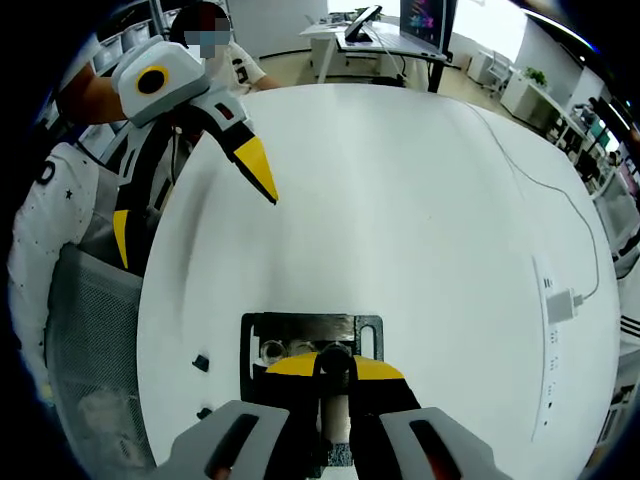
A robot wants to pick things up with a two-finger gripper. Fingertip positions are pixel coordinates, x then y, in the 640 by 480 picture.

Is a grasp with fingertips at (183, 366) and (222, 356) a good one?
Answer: Yes

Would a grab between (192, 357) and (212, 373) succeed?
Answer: Yes

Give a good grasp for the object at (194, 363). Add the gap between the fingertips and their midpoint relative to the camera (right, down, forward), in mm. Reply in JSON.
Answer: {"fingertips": [[182, 356], [224, 370]], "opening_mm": 60, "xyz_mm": [-137, 118, 175]}

